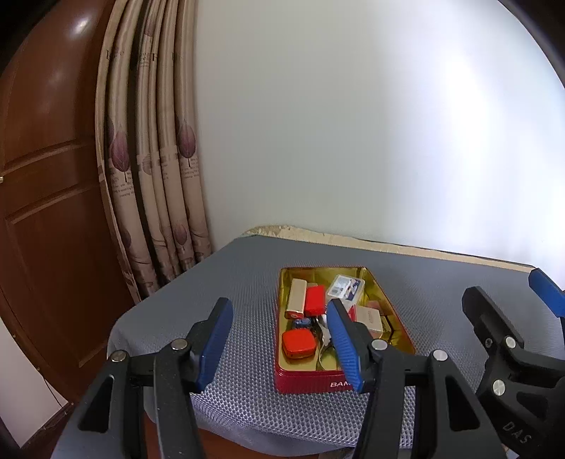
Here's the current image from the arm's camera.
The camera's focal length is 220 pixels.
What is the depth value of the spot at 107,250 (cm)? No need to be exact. It's roughly 58cm from the lens.
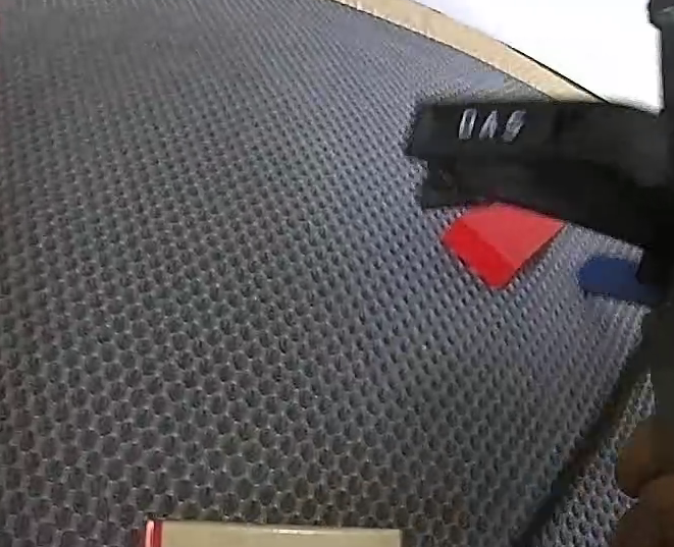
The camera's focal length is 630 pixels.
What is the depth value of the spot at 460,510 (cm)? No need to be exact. It's roughly 17cm from the lens.
